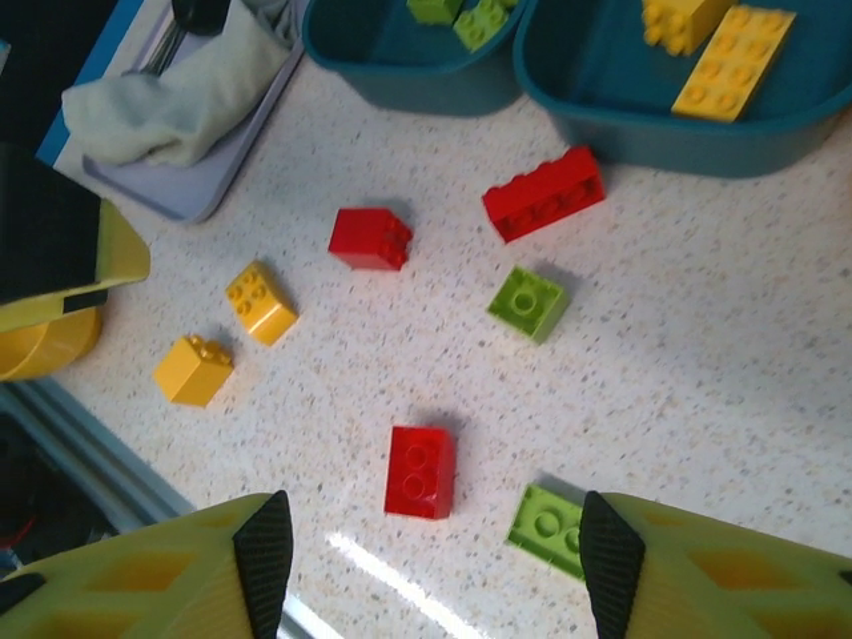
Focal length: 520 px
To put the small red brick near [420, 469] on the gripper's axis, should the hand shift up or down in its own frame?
down
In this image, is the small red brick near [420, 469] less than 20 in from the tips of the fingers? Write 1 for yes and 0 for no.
1
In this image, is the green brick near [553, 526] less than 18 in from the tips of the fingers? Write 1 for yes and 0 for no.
1
